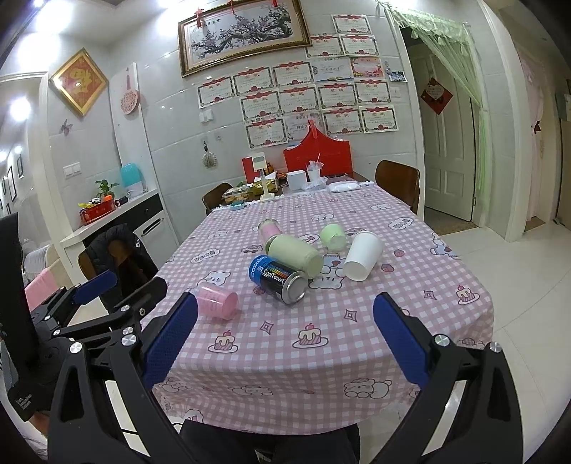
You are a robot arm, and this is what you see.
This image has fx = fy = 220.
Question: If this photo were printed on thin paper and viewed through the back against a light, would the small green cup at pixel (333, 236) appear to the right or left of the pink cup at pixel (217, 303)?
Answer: Left.

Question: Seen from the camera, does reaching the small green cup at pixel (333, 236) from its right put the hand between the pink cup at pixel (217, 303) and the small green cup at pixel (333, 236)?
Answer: No.

